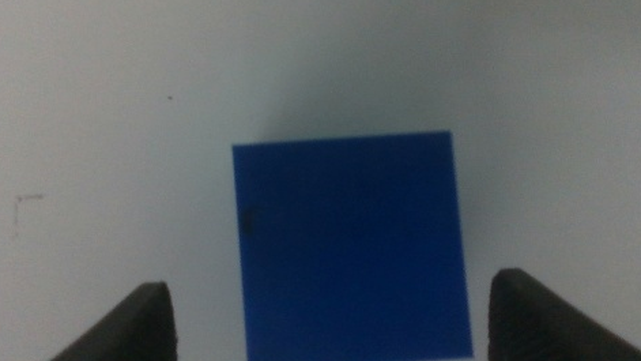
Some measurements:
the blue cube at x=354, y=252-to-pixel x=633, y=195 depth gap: 3.9 cm
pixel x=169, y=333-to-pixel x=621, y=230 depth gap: 7.9 cm
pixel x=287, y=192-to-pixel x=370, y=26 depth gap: 3.5 cm
